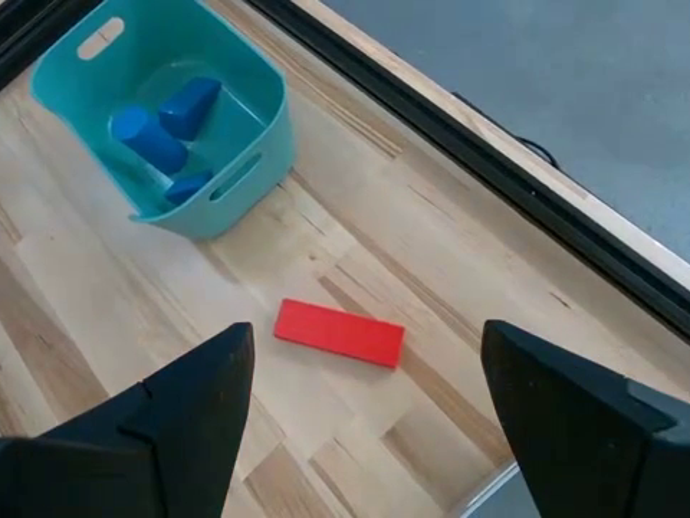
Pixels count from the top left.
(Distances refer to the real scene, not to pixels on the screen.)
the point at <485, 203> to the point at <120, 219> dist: 31 cm
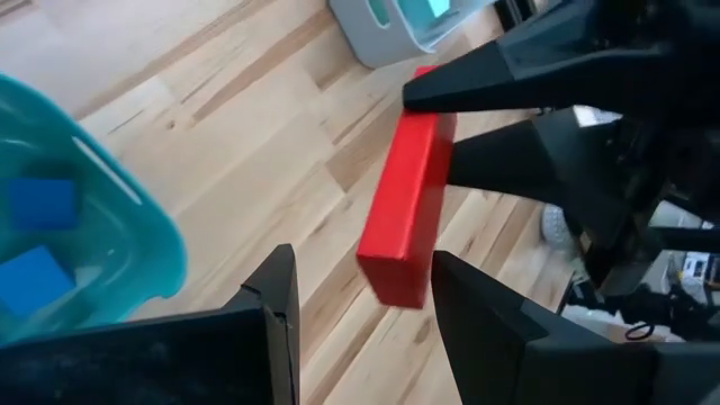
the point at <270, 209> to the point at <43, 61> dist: 18 cm
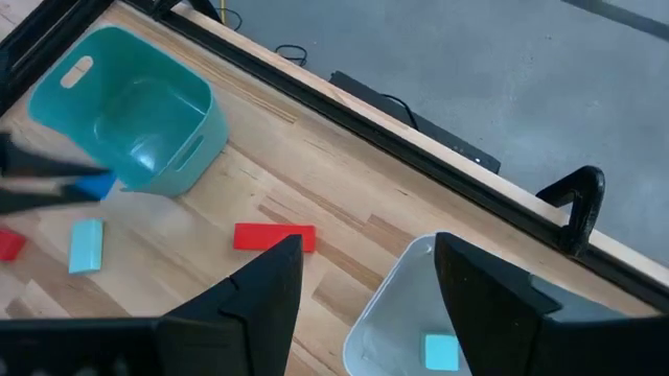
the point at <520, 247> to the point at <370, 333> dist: 18 cm
